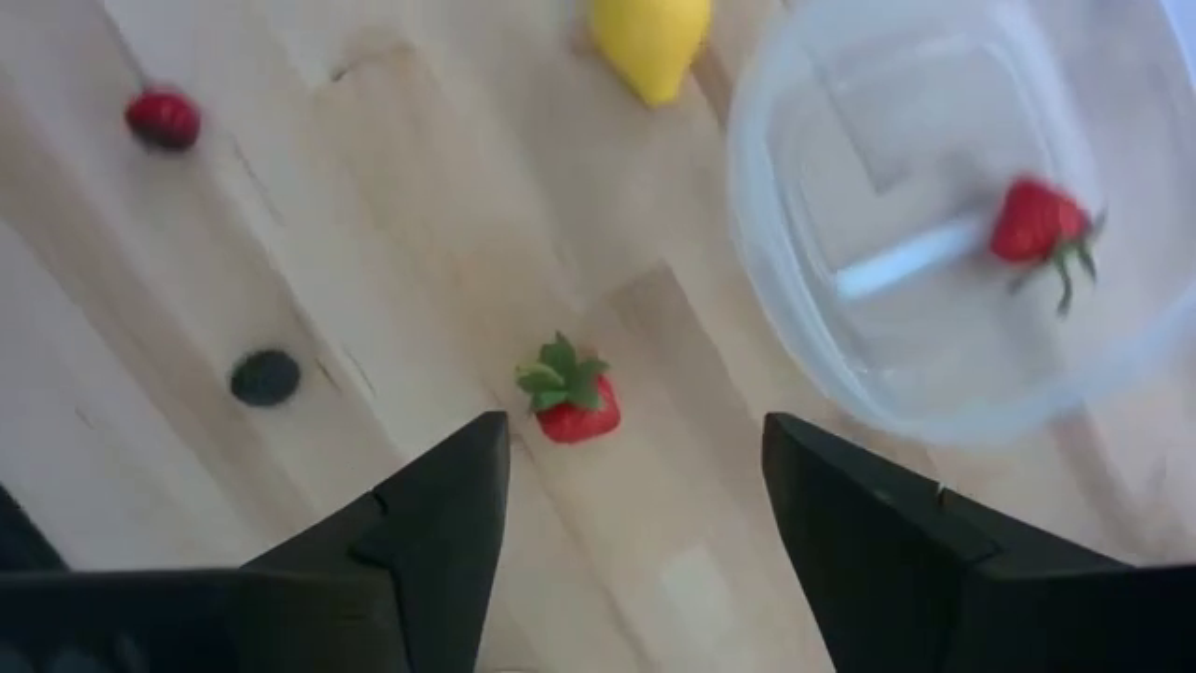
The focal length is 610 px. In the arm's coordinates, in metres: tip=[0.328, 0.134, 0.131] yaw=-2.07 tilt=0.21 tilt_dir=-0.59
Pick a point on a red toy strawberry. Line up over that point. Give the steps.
Red toy strawberry: at (574, 404)
Where the gripper would land: (613, 327)
Error right in the picture: about -0.015 m
Error up in the picture: about -0.024 m
Picture right, in the arm's axes = (cos(yaw), sin(yaw)) = (cos(-2.07), sin(-2.07)) = (-0.479, -0.878)
Picture up, in the arm's axes = (-sin(yaw), cos(yaw)) = (0.878, -0.479)
Move = error right * picture right + error up * picture up = -0.015 * (-0.479, -0.878) + (-0.024) * (0.878, -0.479) = (-0.014, 0.025) m
Target = tip + move = (0.328, 0.134) + (-0.014, 0.025) = (0.314, 0.159) m
Length of the move = sqrt((-0.014)^2 + 0.025^2) = 0.029 m
Already lined up (within 0.02 m)? 0.029 >= 0.02, so no
